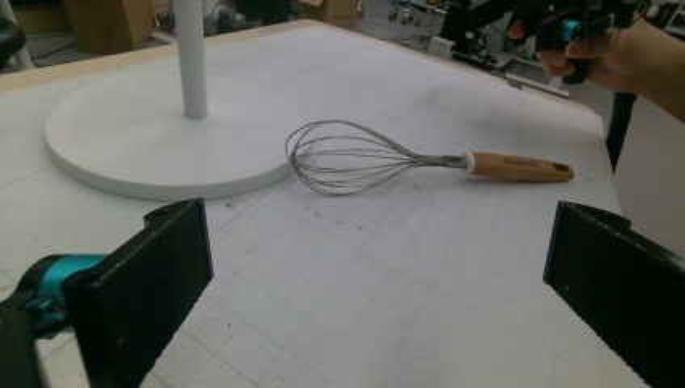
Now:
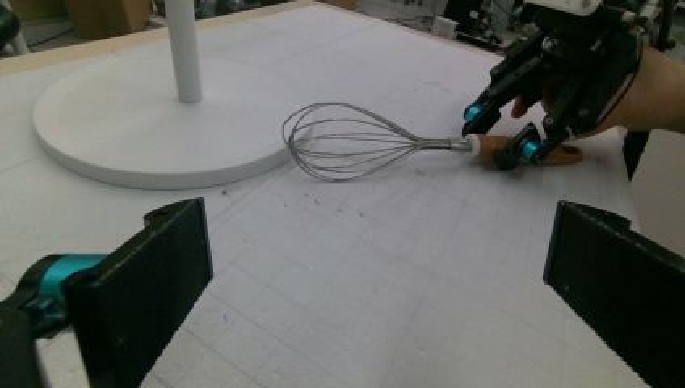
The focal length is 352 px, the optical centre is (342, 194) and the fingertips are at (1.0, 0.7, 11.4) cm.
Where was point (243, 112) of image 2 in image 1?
[247, 128]
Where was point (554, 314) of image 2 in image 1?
[546, 325]
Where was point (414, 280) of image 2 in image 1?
[411, 291]
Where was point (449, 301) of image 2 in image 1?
[445, 312]
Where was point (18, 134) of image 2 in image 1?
[30, 147]
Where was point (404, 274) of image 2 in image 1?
[402, 285]
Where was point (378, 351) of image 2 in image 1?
[377, 359]
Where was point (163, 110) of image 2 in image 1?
[170, 125]
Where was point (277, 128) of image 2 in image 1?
[280, 144]
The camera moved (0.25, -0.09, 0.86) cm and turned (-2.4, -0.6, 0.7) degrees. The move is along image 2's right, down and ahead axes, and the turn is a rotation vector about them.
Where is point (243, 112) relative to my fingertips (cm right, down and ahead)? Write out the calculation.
In image 1: (247, 128)
Lens distortion: small
With the camera's turn undone = (247, 128) rotated by (2.4, 0.6, -0.7) degrees = (249, 114)
Shift in x = 249 - 243 = 6 px, too small to triangulate
Depth: about 28.8 cm
Right of the camera = (x - centre x) * depth / focal length = (243 - 342) * 28.8 / 352 = -8.1 cm
Down from the camera = (y - centre y) * depth / focal length = (112 - 194) * 28.8 / 352 = -6.7 cm
From the fingertips = (right, down, depth) - fingertips = (-8.1, -6.7, 28.8) - (1.0, 0.7, 11.4) = (-9.1, -7.4, 17.4) cm
Would the fingertips close on that exact spot? no
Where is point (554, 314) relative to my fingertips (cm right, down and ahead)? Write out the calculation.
In image 1: (546, 325)
Lens distortion: small
With the camera's turn undone = (546, 325) rotated by (2.4, 0.6, -0.7) degrees = (549, 307)
Shift in y = 307 - 314 = -7 px, too small to triangulate
Depth: about 19.3 cm
Right of the camera: about 11.8 cm
Down from the camera: about 6.7 cm
From the fingertips = (right, down, depth) - fingertips = (11.8, 6.7, 19.3) - (1.0, 0.7, 11.4) = (10.8, 6.0, 7.9) cm
Would the fingertips close on that exact spot? no
